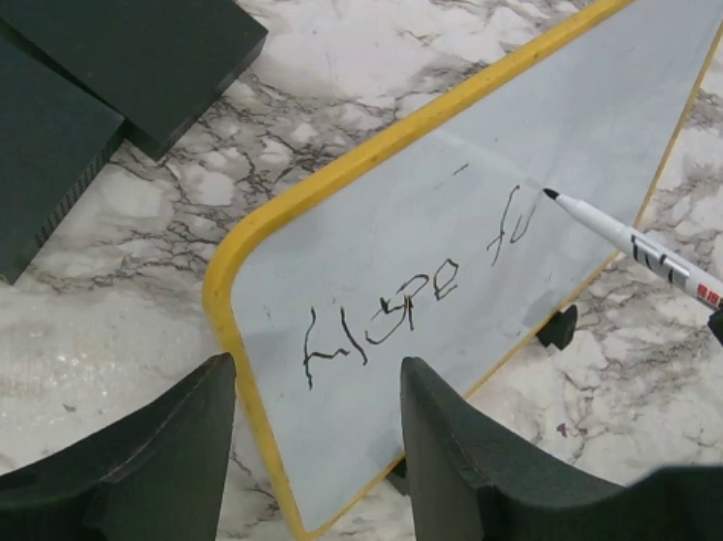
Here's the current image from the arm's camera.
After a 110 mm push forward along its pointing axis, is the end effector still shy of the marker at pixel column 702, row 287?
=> No
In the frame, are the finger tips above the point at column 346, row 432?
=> Yes
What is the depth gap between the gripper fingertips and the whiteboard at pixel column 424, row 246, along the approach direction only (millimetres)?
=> 63 mm
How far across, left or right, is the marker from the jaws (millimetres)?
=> 138 mm right
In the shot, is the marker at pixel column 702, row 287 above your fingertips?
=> Yes
